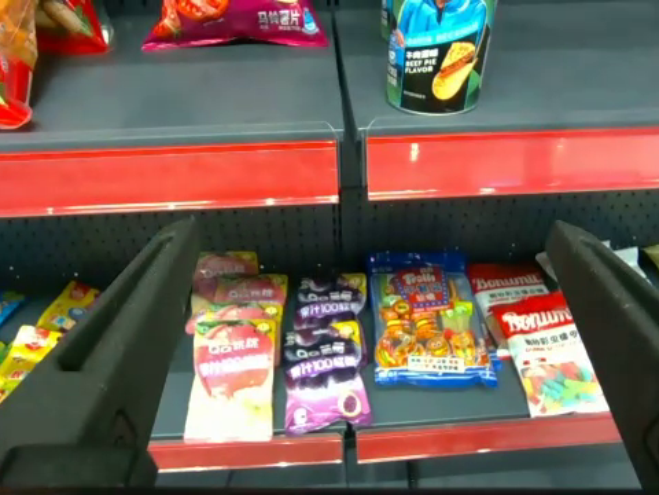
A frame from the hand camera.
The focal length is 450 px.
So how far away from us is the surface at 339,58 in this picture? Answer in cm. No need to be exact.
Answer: 41 cm
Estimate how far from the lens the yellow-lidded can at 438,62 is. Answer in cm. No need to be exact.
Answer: 28 cm
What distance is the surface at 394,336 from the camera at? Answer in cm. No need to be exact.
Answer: 61 cm
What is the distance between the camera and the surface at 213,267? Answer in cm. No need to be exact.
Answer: 72 cm
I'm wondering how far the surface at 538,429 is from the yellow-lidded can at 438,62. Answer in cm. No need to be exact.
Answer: 49 cm
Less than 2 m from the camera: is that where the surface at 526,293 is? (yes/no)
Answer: yes
